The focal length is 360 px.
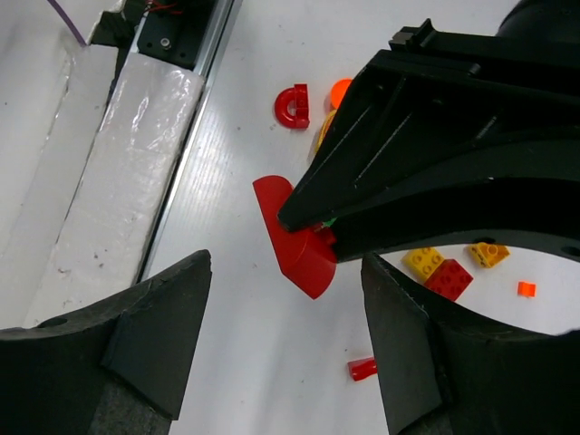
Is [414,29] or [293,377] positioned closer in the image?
[414,29]

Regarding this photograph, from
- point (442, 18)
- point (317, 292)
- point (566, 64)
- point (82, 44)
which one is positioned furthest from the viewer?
point (442, 18)

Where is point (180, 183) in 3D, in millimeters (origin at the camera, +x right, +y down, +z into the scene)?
(-133, -37, 406)

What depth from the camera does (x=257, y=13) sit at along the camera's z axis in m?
0.45

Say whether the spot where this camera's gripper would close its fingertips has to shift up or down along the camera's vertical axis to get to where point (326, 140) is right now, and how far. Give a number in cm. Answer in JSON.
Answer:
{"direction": "up", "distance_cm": 5.2}

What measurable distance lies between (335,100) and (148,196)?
0.797 feet

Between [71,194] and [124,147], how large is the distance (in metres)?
0.08

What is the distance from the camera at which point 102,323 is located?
0.245ft

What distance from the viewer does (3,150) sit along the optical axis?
39.9 cm

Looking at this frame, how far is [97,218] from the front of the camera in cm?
38.6

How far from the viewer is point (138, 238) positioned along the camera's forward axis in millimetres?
388

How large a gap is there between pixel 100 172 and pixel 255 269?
204 millimetres

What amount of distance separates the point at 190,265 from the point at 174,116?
333 millimetres

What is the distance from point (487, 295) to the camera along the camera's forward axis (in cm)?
42.6

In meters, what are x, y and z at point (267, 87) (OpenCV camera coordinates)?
(-0.036, -0.157, 0.434)

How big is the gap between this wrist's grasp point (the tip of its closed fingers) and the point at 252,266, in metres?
0.26

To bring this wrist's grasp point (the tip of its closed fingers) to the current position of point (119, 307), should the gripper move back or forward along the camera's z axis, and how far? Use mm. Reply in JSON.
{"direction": "back", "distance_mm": 63}

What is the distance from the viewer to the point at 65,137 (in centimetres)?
40.5

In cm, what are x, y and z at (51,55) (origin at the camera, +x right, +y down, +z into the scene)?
(-29.4, -19.1, 42.0)

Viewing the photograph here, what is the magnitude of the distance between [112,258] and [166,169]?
11.3 cm

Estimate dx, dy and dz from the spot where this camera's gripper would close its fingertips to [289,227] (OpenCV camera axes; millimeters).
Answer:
(2, -13, 9)

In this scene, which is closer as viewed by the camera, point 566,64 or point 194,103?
point 566,64

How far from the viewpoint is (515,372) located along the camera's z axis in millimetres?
47

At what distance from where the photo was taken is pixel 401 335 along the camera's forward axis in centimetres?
8.9

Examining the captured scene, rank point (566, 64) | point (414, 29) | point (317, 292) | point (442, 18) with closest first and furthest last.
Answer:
point (566, 64), point (414, 29), point (317, 292), point (442, 18)

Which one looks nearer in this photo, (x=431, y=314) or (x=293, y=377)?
(x=431, y=314)

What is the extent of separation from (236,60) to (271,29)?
6.1 centimetres
